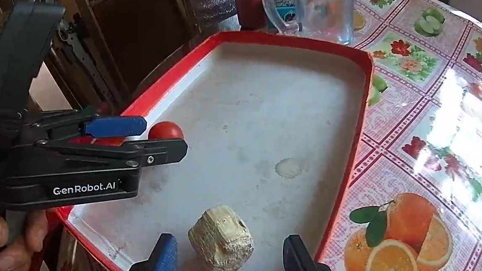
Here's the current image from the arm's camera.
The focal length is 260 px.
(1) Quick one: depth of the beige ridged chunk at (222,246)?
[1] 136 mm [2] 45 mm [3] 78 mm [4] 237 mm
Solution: [1] 136 mm
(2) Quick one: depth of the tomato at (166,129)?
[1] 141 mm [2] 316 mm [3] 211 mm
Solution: [3] 211 mm
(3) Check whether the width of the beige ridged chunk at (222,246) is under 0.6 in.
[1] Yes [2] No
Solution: [2] No
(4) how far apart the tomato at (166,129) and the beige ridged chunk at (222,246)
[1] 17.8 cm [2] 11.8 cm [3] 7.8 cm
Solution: [2] 11.8 cm
